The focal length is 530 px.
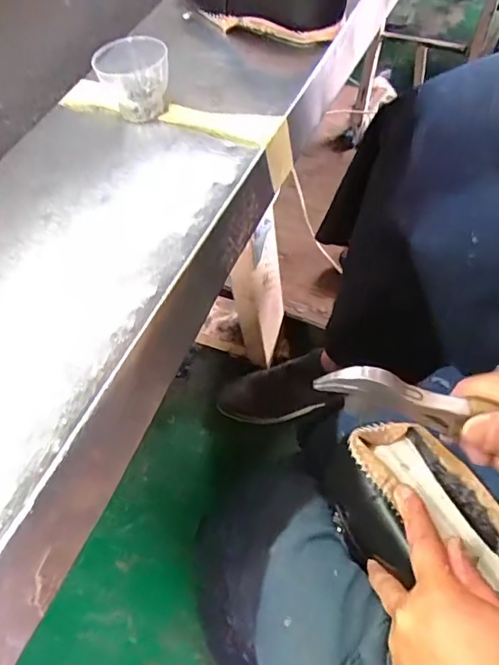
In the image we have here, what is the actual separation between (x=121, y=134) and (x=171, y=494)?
69.0cm

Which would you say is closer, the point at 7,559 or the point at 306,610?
the point at 7,559

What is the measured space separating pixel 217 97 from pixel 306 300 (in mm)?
609

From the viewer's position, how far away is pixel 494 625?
12.31 inches

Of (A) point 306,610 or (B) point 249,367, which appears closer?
(A) point 306,610

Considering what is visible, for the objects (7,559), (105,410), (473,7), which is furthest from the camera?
(473,7)

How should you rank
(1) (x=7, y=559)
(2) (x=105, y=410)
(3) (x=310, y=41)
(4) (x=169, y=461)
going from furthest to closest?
(4) (x=169, y=461)
(3) (x=310, y=41)
(2) (x=105, y=410)
(1) (x=7, y=559)

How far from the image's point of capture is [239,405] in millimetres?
1018

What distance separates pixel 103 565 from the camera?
2.949 ft

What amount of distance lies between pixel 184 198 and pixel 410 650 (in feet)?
1.154

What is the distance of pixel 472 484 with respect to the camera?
40.6 centimetres

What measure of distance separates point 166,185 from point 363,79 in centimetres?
102.8

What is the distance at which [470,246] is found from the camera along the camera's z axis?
590 millimetres

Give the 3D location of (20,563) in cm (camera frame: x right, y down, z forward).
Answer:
(-12.6, 12.7, 29.0)

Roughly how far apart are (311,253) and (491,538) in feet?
2.560

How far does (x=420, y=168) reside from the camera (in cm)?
61.4

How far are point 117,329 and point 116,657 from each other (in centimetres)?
71.7

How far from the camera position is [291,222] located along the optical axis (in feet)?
3.777

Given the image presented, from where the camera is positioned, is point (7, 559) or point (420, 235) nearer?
point (7, 559)

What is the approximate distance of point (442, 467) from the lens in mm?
415

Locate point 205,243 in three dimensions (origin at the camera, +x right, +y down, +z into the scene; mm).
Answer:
(-33, -67, 397)

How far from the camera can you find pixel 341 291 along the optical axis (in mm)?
971

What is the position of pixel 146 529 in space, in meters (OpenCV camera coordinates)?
(-0.182, 0.349, 0.935)
